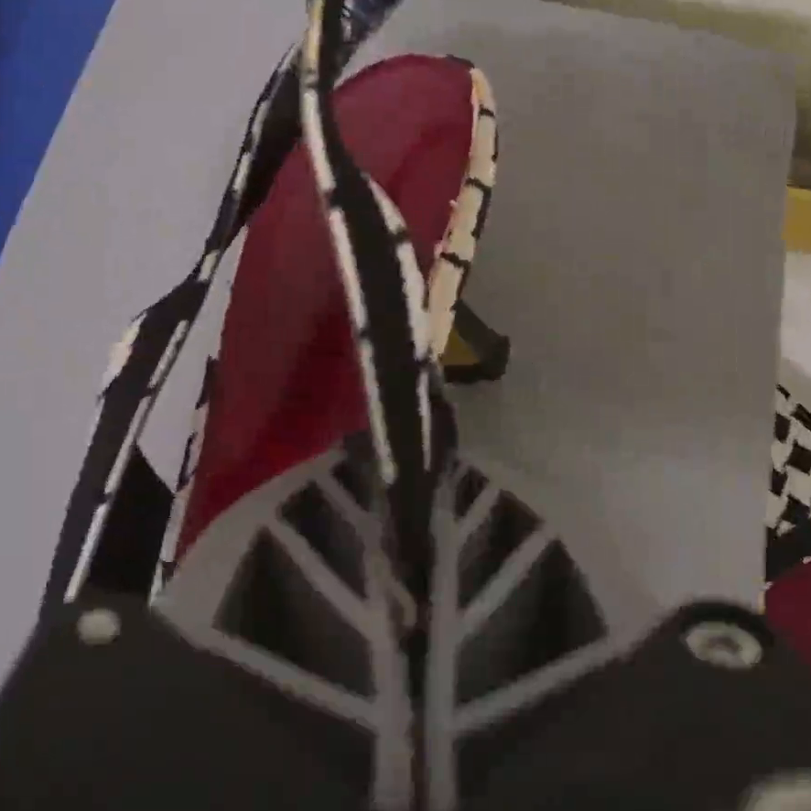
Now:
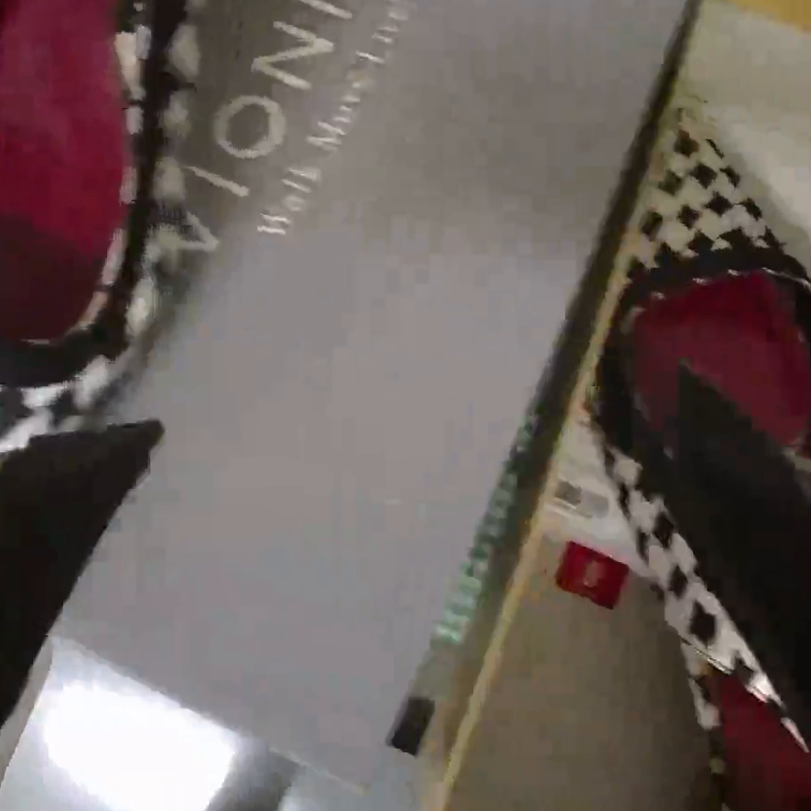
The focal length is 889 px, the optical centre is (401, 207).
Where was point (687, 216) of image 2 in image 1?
[777, 482]
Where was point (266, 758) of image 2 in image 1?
out of view
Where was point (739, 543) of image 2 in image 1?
on the gripper
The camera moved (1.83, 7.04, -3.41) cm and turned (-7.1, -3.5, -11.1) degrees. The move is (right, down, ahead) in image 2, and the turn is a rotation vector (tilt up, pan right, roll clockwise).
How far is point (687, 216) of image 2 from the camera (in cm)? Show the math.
Same point in image 1: (777, 482)
Lens distortion: too large to triangulate
Depth by eye: about 31.1 cm
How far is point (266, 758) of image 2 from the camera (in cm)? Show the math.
Same point in image 1: out of view, so can't triangulate
Depth by eye: about 102.7 cm
